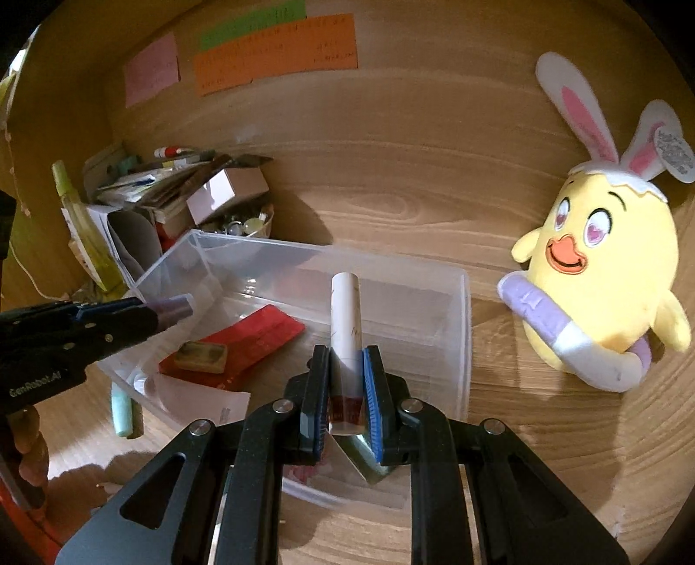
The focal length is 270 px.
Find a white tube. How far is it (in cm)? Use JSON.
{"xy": [346, 418], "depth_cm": 9.6}
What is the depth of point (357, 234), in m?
0.32
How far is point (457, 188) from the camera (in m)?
0.24
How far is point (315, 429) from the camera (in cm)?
6.9
